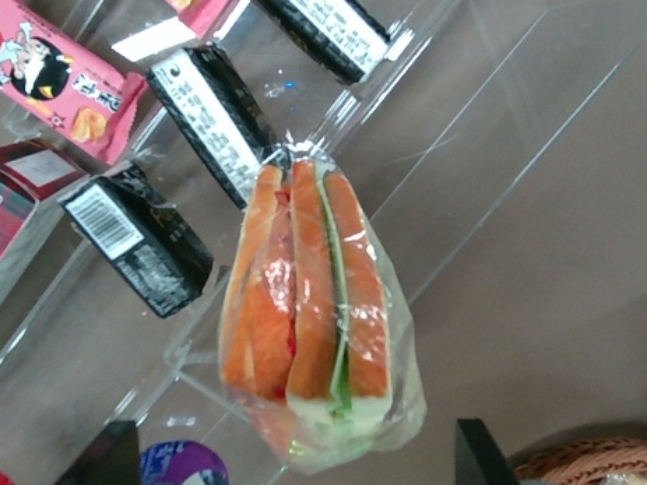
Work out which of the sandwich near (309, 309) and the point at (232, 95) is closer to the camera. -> the sandwich near (309, 309)
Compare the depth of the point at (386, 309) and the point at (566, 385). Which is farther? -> the point at (566, 385)
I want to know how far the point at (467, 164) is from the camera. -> approx. 39.1 centimetres
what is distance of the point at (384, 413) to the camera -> approx. 15.1 centimetres
